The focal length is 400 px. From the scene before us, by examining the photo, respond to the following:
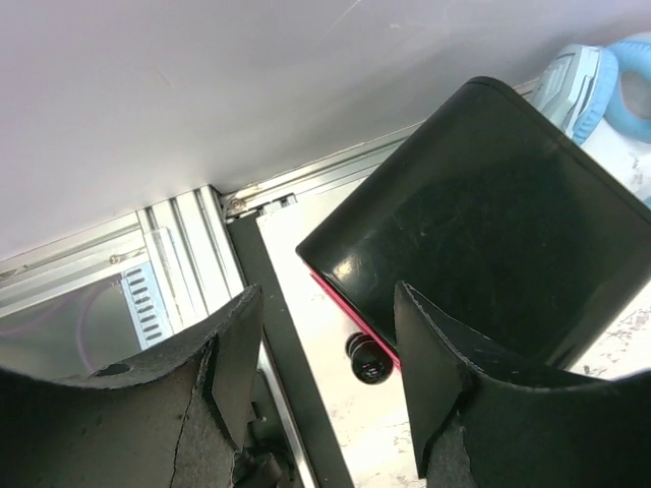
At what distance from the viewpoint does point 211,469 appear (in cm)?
8.6

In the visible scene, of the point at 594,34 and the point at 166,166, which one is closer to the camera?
the point at 166,166

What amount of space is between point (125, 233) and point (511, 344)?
413 mm

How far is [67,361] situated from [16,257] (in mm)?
134

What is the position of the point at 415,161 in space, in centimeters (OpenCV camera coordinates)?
(5.9, -5.9, 27.8)

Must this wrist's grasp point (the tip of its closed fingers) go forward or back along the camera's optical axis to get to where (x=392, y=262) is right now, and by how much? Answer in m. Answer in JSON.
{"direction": "forward", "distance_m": 0.114}

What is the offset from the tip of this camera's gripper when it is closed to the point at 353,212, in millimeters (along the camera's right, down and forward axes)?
(17, -41, 126)

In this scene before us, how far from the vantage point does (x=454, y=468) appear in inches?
3.10

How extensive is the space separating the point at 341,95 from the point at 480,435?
35.5cm

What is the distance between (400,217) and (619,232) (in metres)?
0.147

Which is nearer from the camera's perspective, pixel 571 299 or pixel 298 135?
pixel 571 299

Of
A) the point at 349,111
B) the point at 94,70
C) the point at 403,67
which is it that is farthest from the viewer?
the point at 349,111

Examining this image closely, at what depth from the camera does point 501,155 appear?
27.3cm

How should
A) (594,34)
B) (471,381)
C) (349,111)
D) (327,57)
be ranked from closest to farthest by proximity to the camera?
(471,381), (327,57), (349,111), (594,34)

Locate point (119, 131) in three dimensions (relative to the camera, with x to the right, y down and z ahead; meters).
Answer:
(-0.162, -0.087, 0.302)

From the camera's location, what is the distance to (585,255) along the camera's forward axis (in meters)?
0.262

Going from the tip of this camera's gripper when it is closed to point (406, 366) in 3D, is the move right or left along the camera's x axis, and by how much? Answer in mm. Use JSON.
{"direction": "right", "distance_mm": 25}

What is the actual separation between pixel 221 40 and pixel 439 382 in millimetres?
248

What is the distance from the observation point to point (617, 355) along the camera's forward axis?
0.432m

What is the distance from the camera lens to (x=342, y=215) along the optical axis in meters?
0.279

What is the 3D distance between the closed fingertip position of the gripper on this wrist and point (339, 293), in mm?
114

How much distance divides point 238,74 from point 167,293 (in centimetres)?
26.3

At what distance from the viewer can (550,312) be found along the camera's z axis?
0.257m

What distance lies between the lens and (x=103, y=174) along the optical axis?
0.353m

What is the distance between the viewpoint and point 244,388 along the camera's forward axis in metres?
0.119

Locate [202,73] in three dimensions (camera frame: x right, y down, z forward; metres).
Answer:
(-0.089, -0.119, 0.275)
